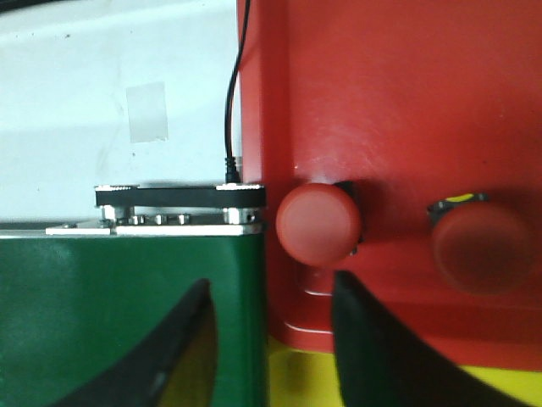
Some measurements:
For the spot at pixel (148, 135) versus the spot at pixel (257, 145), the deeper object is the spot at pixel (148, 135).
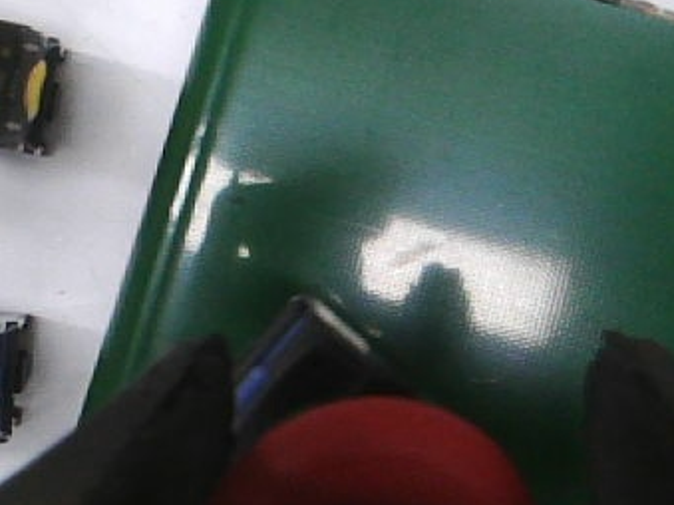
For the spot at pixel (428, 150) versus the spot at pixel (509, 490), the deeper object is the spot at pixel (428, 150).
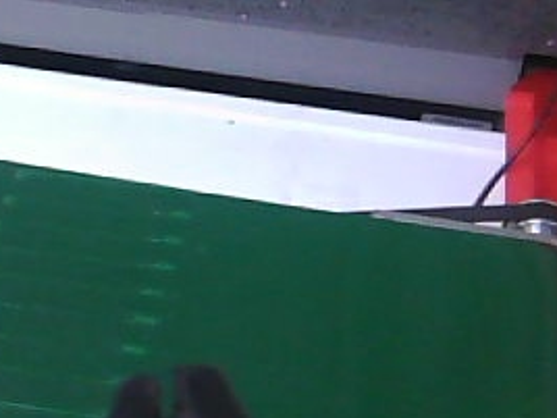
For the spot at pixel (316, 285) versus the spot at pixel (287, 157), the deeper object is the spot at pixel (287, 157).
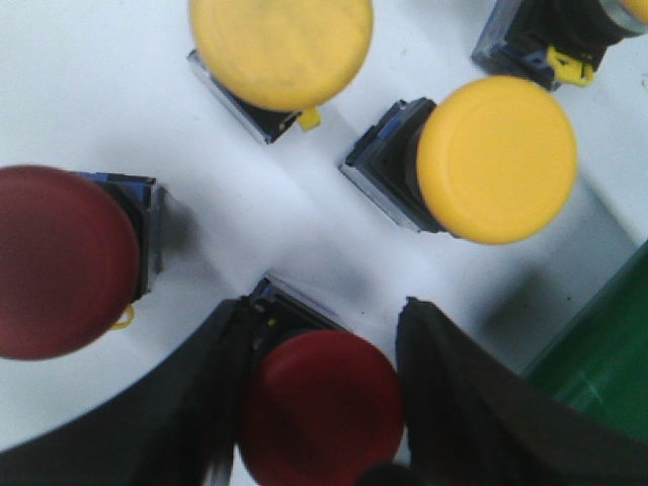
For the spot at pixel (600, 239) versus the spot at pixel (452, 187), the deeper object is the spot at pixel (600, 239).
